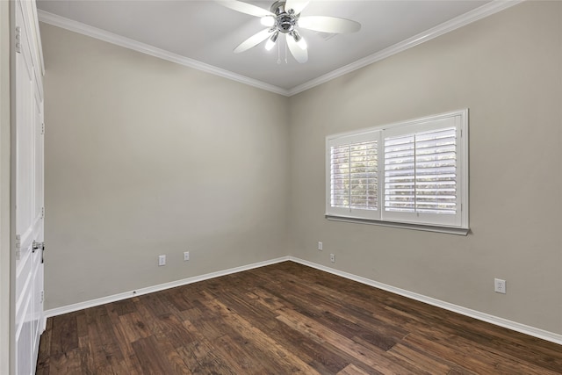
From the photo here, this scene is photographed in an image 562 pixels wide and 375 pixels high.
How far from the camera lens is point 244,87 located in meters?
4.13

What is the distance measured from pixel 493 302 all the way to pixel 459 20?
8.97 ft

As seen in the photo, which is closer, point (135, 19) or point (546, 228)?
point (546, 228)

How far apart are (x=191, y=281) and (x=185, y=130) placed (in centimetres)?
200

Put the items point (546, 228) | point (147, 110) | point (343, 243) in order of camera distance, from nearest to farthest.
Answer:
point (546, 228), point (147, 110), point (343, 243)

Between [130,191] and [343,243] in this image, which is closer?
[130,191]

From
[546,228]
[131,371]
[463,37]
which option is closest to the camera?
[131,371]

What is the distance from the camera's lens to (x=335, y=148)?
3920 millimetres

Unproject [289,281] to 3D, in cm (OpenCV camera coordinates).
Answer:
(11, 127, 361)

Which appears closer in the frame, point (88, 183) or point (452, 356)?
point (452, 356)

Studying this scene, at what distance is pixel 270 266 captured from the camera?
4.27 meters

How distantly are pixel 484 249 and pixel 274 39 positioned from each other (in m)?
2.83

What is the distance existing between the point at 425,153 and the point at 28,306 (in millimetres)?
3457

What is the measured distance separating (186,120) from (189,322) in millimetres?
2411

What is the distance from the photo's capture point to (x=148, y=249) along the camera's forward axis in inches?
127

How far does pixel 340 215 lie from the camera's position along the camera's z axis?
12.5 feet

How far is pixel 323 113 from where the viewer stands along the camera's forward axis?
4066mm

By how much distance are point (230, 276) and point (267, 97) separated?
286 cm

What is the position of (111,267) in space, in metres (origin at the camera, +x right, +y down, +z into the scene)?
(-1.89, 0.89, 2.96)

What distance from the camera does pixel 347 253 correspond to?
3744 mm

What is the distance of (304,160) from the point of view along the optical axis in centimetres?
443

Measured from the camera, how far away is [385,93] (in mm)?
3301

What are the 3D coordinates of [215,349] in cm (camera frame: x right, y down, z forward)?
(-52, 129, 212)
